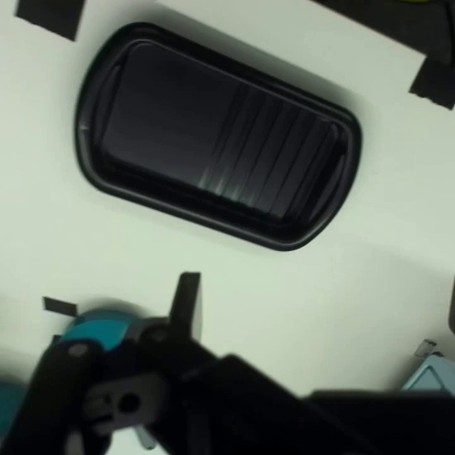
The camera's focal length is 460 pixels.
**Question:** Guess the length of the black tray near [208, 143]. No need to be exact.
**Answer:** 26 cm

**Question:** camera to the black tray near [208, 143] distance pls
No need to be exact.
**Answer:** 45 cm

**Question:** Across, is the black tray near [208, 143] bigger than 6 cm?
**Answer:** Yes

